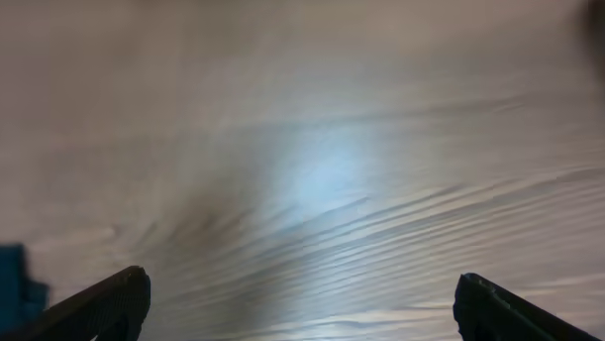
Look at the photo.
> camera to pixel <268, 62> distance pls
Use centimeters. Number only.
36.1
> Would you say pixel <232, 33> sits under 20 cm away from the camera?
No.
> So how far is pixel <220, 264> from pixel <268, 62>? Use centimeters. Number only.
22.3
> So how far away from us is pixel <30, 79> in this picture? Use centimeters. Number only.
33.5
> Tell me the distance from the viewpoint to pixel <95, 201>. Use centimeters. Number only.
32.6
